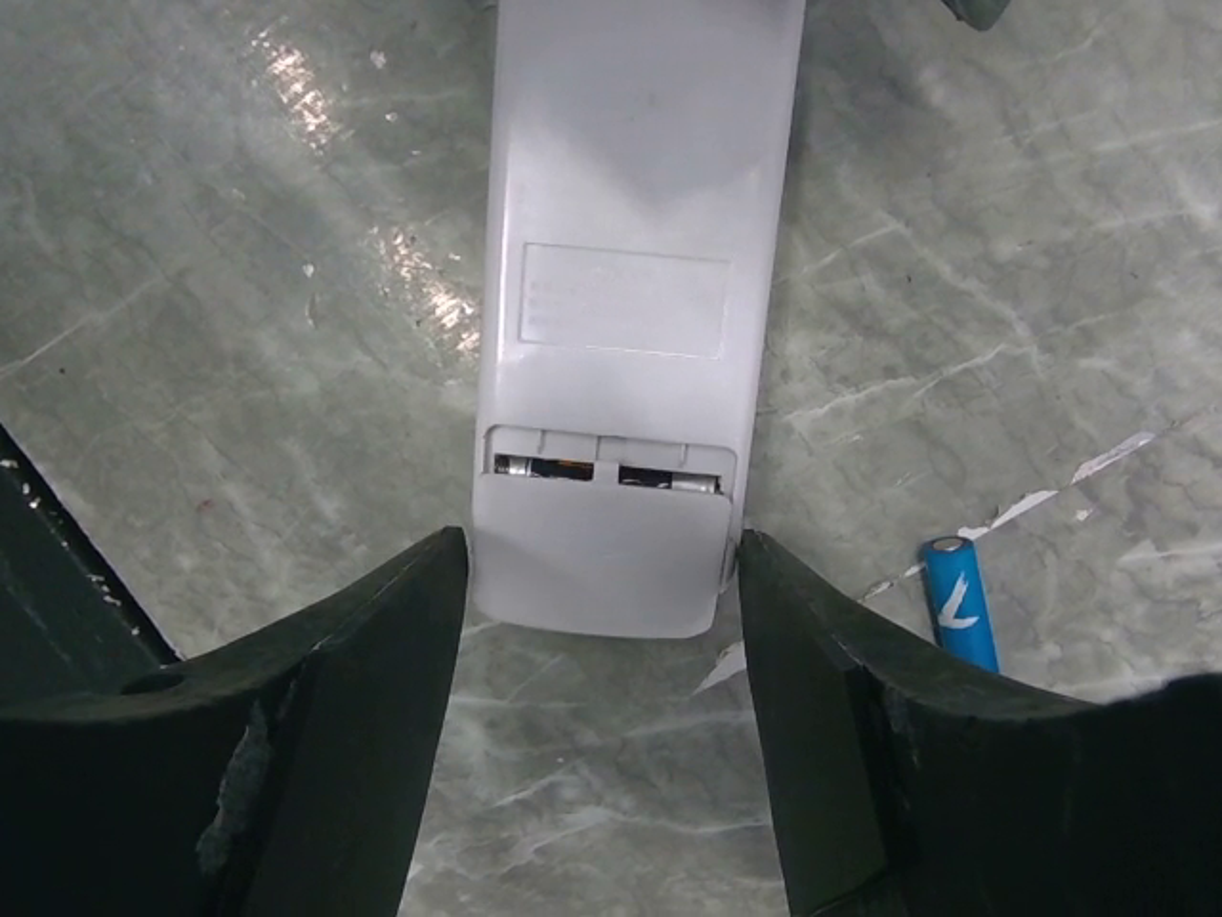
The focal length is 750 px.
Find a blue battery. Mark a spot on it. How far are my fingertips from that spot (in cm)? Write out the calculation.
Where the fingertips would meet: pixel (597, 548), depth ≈ 14.9 cm
Blue battery: pixel (951, 568), depth ≈ 15.4 cm
Ahead = object depth − fingertip depth = 15.4 − 14.9 = 0.5 cm
Right of the fingertips ≈ 7.3 cm
Down from the fingertips ≈ 0.5 cm
Distance = √(ahead² + right² + down²) = √(0.5² + 7.3² + 0.5²) = 7.3 cm
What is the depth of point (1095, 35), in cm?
14.2
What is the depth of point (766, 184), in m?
0.134
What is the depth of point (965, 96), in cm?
14.6
